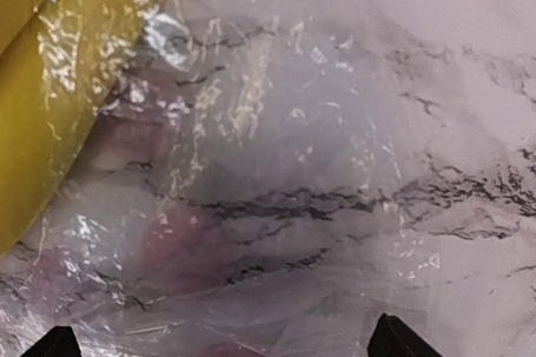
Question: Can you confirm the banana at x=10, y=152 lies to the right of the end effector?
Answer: nope

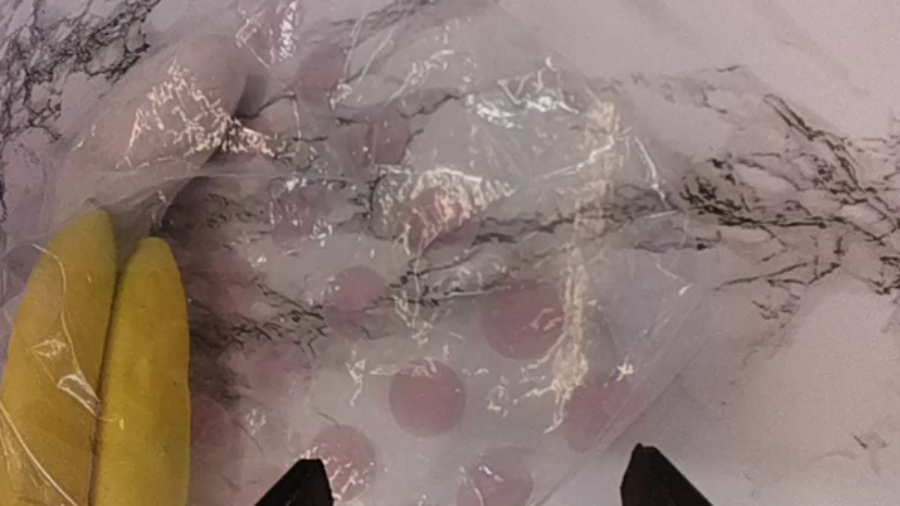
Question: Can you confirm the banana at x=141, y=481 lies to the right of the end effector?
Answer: nope

